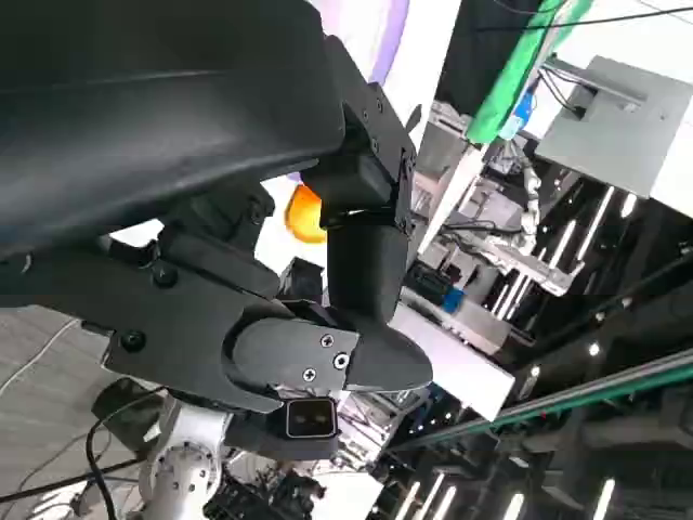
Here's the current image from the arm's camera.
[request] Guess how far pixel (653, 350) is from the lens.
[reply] 3.38 metres
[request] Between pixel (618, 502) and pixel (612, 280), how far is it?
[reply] 2.18 metres
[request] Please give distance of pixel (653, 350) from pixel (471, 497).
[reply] 2.57 metres
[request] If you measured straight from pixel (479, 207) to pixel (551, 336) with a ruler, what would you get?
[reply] 1.61 metres
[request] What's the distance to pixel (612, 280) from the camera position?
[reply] 4.19 metres
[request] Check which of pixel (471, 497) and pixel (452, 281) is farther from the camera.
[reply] pixel (452, 281)
